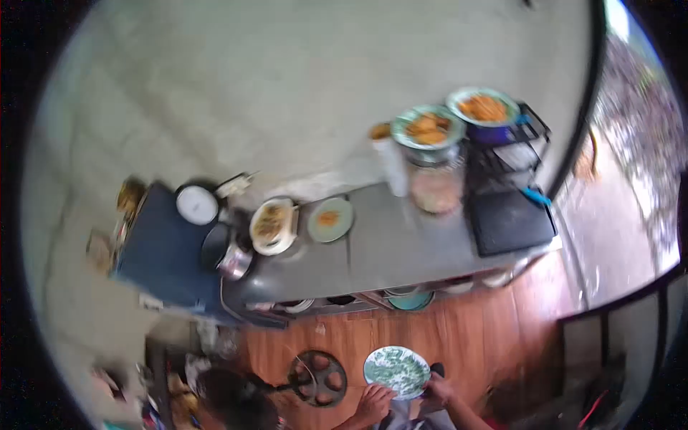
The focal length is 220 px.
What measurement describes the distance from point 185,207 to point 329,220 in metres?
0.741

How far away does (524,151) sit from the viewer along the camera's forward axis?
0.602m

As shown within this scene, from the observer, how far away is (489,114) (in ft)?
1.601

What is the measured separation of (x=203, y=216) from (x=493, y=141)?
1.274 meters

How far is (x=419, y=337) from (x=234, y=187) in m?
1.375

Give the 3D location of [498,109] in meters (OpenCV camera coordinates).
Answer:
(0.401, -0.307, 0.481)

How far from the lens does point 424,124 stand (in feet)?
1.911

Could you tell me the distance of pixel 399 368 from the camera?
0.585 meters

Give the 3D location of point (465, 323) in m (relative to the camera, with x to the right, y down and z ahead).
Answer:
(0.695, 0.700, 1.197)

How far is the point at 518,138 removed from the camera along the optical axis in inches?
23.17

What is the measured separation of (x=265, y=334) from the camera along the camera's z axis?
156.8cm

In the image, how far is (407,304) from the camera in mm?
1142

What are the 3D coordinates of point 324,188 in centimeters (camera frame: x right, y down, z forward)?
(-15.5, -12.9, 100.5)

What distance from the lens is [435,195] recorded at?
716mm

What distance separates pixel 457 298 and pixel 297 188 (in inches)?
46.33

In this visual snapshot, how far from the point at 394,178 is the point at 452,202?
0.228 meters

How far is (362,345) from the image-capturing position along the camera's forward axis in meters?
1.340

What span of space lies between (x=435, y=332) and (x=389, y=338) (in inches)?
12.28
